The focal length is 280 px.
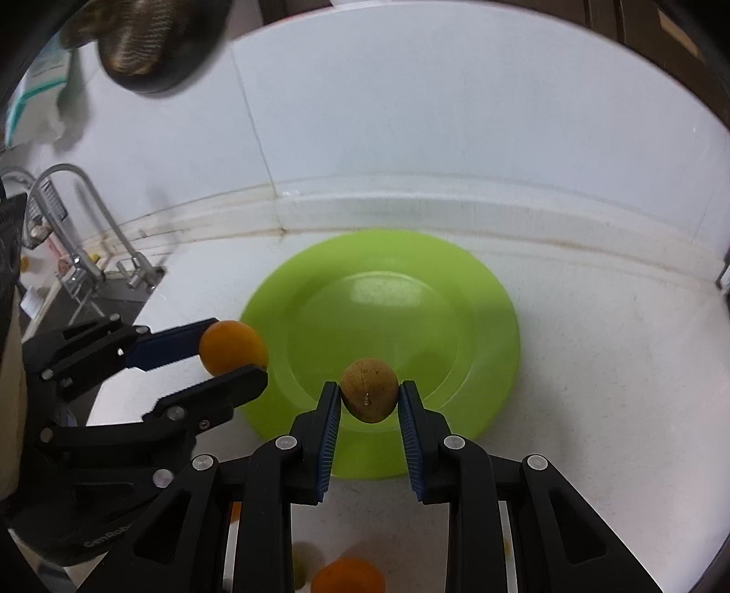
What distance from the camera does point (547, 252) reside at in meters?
0.254

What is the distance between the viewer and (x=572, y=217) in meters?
0.231

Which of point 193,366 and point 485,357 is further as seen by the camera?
point 193,366

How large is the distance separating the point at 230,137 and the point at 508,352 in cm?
34.5

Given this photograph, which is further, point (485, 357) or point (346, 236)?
point (346, 236)

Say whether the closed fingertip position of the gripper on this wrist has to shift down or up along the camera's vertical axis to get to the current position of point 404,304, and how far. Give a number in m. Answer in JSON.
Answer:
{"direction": "up", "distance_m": 0.044}

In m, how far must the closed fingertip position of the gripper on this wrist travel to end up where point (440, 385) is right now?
0.069

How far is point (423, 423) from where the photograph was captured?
8.5 cm

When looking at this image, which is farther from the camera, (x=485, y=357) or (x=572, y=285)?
(x=572, y=285)

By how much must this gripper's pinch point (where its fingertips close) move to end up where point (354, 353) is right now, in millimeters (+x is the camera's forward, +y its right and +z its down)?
(78, -12, -7)

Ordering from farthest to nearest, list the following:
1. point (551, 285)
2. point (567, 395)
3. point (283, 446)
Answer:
point (551, 285) → point (567, 395) → point (283, 446)

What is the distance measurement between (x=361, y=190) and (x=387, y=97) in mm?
107

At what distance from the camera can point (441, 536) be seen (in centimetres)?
12.4

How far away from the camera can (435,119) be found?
0.206 metres

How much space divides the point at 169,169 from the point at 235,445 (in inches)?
14.38

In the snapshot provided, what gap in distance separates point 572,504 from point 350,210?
304 millimetres

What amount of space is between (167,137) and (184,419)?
1.193ft

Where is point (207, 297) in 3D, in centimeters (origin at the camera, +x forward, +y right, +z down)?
(27.9, -18.1, -1.9)

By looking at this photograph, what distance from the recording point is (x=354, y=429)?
0.549 feet

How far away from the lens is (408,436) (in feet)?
0.295

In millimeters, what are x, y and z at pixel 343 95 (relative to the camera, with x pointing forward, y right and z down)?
(201, -23, -201)

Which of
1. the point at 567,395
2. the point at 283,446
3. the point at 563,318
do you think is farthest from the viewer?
the point at 563,318

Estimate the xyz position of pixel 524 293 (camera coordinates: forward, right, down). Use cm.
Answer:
(22.6, 14.0, -1.8)

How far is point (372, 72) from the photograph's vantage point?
17.9 centimetres

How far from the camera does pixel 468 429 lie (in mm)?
148

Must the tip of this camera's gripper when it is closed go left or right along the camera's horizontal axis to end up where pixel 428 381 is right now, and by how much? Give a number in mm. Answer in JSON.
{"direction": "right", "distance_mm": 39}

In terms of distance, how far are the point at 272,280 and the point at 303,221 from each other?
4.07 inches
